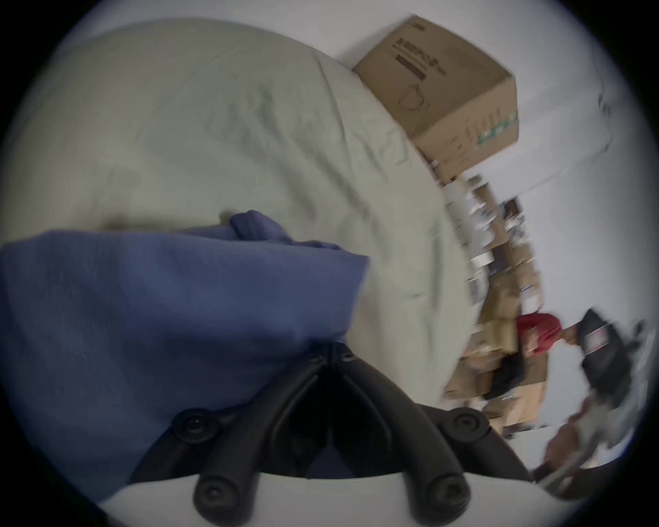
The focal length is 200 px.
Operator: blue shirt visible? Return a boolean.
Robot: True
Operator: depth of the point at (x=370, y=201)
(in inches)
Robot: 7.9 inches
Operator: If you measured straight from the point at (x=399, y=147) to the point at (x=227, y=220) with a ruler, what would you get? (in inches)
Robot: 16.3 inches
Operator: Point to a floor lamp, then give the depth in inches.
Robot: Floor lamp not visible
